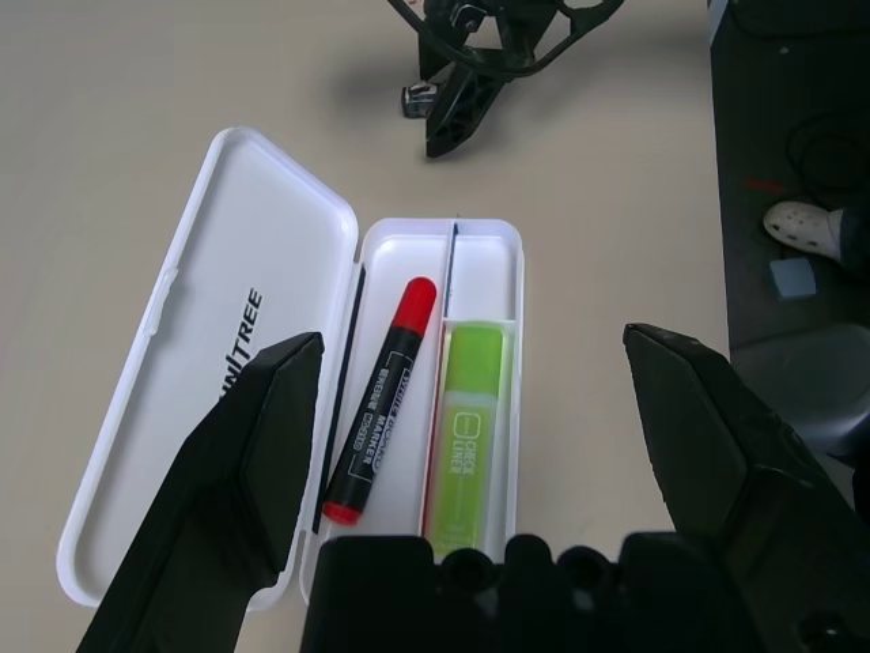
Left or right: which direction should I push the lid to widen its gap from the photo's centre line? Return JSON. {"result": "left"}
Relative to the lid, is steering to the right a move toward or away from it? Return JSON. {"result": "away from"}
